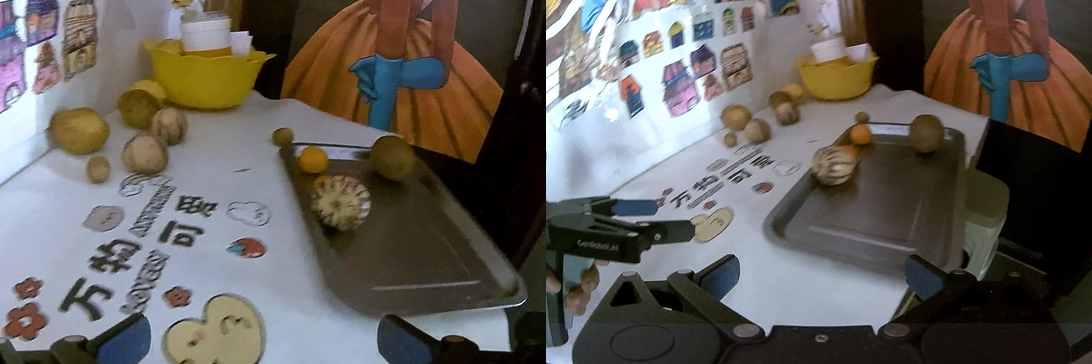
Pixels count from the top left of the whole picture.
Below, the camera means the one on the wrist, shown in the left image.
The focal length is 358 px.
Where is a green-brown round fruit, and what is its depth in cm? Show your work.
Position in the image: (392, 159)
Edges: (375, 141), (409, 175)
Apparent size = sqrt((409 - 375)**2 + (175 - 141)**2) = 48 px
True size ~ 6.0 cm
Distance from the camera = focal length * true size / apparent size = 358 * 6.0 / 48 = 44.8 cm
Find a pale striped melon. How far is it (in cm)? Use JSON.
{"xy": [341, 203], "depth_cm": 31.0}
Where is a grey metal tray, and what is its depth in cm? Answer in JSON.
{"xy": [443, 263], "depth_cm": 31.1}
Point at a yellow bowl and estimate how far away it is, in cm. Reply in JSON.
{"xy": [205, 78], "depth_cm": 49.6}
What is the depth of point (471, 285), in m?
0.282
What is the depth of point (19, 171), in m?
0.319
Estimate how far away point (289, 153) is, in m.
0.450
